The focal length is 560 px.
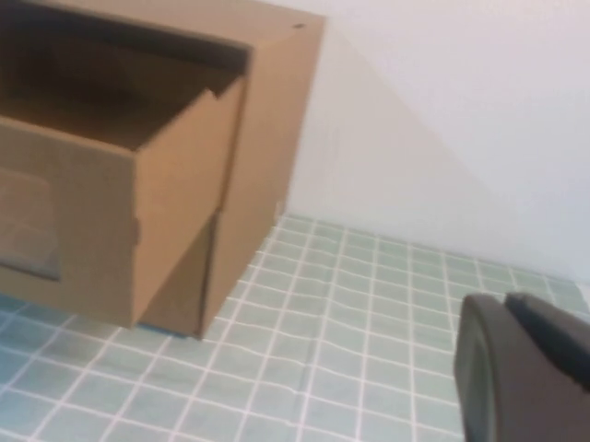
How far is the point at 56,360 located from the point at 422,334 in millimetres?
367

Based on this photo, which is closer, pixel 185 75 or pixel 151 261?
pixel 151 261

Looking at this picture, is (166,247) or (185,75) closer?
(166,247)

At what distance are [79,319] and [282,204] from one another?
35.4cm

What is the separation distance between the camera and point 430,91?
28.09 inches

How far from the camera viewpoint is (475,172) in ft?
2.463

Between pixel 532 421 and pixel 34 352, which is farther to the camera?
pixel 34 352

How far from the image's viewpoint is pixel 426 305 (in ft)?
2.173

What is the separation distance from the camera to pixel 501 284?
0.740 m

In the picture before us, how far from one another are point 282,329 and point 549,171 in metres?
0.418

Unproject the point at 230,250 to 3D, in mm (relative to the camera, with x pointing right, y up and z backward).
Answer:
(-57, -23, -546)

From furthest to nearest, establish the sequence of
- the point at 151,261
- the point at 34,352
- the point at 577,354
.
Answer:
the point at 34,352 → the point at 151,261 → the point at 577,354

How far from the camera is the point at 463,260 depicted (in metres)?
0.787

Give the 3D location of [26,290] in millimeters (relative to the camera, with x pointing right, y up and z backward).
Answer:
(-161, -39, -346)

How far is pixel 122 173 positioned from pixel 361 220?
22.40 inches

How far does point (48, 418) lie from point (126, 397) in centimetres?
6.0

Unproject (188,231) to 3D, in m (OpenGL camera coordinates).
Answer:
(-0.072, -0.003, -0.406)

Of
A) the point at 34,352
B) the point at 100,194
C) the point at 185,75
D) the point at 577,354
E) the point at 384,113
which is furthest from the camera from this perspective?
the point at 384,113

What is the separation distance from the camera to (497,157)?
2.412ft

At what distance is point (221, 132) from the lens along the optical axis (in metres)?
0.410

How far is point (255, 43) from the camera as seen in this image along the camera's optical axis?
425mm

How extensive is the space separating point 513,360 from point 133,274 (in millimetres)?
269

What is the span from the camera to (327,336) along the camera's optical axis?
1.892 ft
